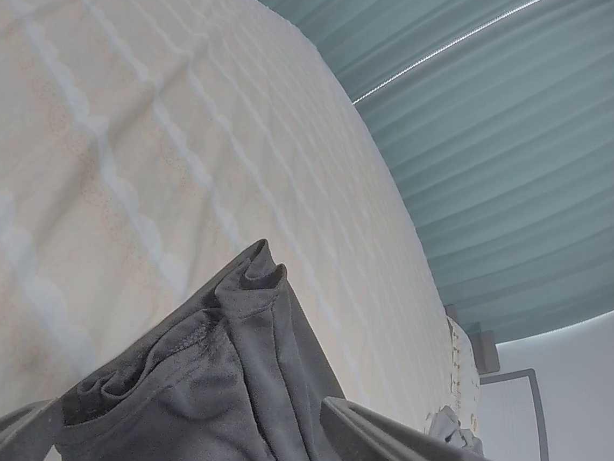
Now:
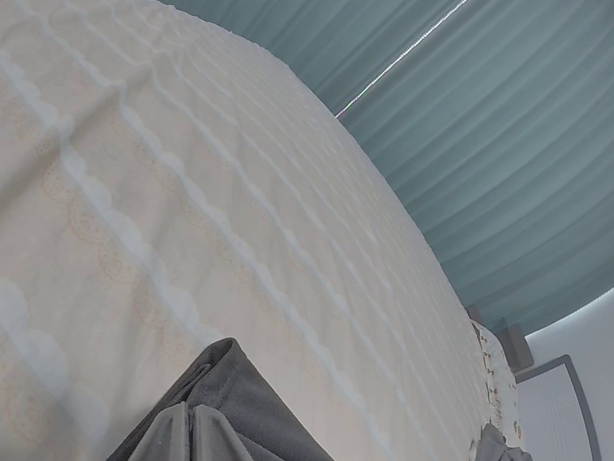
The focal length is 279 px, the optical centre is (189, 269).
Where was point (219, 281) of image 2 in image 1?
[251, 212]
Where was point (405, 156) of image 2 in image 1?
[412, 152]
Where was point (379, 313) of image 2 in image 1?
[361, 272]
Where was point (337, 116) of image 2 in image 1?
[354, 102]
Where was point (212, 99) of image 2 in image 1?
[252, 74]
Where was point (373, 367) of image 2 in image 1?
[351, 308]
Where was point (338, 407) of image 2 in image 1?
[322, 324]
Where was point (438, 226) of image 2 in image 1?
[430, 224]
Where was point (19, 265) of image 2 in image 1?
[133, 172]
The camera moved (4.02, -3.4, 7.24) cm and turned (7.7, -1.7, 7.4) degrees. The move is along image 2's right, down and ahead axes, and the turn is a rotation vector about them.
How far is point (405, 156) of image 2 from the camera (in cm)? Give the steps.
Same point in image 1: (412, 152)
Lens distortion: too large to triangulate
Estimated depth ~ 113.6 cm
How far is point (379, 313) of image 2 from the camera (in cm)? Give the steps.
Same point in image 1: (361, 272)
Lens distortion: too large to triangulate
Estimated depth ~ 30.4 cm
